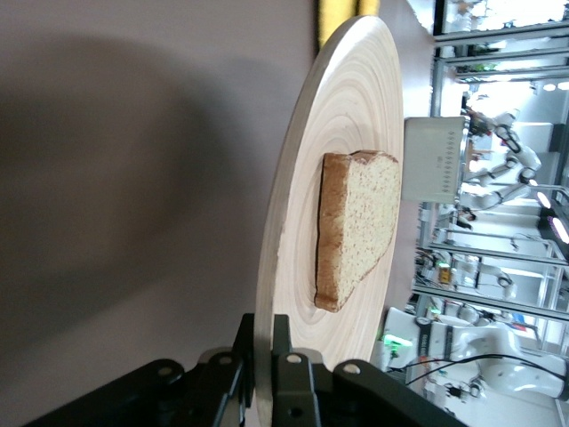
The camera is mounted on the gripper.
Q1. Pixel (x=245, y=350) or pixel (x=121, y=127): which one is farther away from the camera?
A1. Pixel (x=121, y=127).

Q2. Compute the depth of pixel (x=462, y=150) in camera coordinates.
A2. Approx. 36.6 inches.

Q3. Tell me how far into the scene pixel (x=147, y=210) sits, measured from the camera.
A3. Approx. 9.6 inches.

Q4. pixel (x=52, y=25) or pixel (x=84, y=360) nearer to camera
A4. Pixel (x=52, y=25).

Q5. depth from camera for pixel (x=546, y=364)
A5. Approx. 37.4 inches.

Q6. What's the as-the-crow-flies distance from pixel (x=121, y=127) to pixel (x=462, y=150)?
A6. Approx. 36.5 inches.

